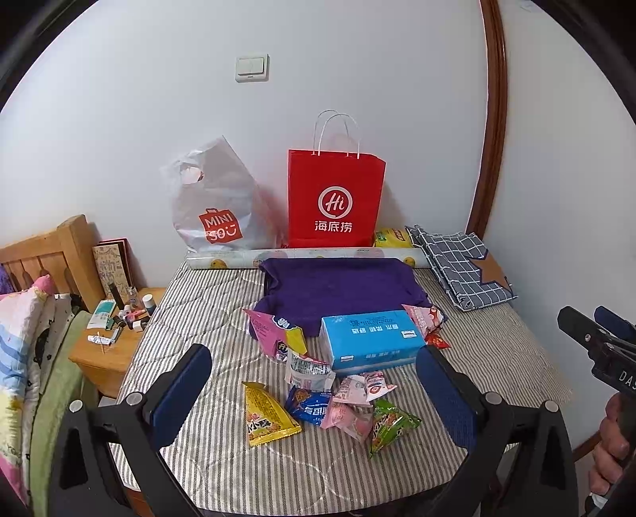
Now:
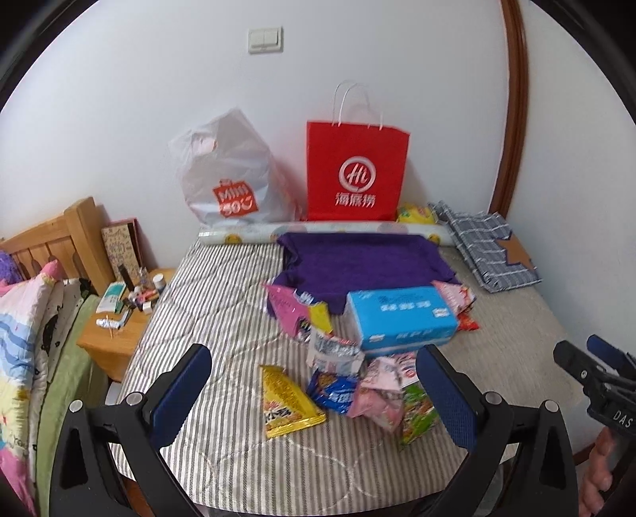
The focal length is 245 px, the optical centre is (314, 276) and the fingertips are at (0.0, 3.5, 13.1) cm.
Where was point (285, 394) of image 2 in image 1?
[265, 407]
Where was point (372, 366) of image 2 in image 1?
[343, 383]
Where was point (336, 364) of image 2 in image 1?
[310, 382]
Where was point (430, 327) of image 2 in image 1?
[398, 348]
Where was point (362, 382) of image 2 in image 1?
[334, 398]
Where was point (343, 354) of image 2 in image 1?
[316, 372]
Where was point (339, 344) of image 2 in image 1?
[312, 364]
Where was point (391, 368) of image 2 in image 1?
[361, 384]
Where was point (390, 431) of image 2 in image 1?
[360, 441]
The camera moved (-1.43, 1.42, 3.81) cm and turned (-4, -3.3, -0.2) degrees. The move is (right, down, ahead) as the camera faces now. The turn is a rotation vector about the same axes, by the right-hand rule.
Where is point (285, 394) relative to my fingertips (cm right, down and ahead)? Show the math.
Same point in image 1: (265, 407)
Lens distortion: too large to triangulate
Estimated depth ≈ 24.1 cm
Right of the camera ≈ -3.1 cm
Down from the camera ≈ 12.7 cm
From the fingertips = (right, down, depth) - fingertips = (-3.1, 12.7, 24.1) - (0.0, 3.5, 13.1) = (-3.1, 9.2, 11.0) cm
Would the fingertips close on that exact spot? no
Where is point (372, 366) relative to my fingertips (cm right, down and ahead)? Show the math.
Same point in image 1: (343, 383)
Lens distortion: too large to triangulate
Estimated depth ≈ 30.6 cm
Right of the camera ≈ 7.7 cm
Down from the camera ≈ 12.0 cm
From the fingertips = (right, down, depth) - fingertips = (7.7, 12.0, 30.6) - (0.0, 3.5, 13.1) = (7.7, 8.5, 17.5) cm
Would the fingertips close on that exact spot? no
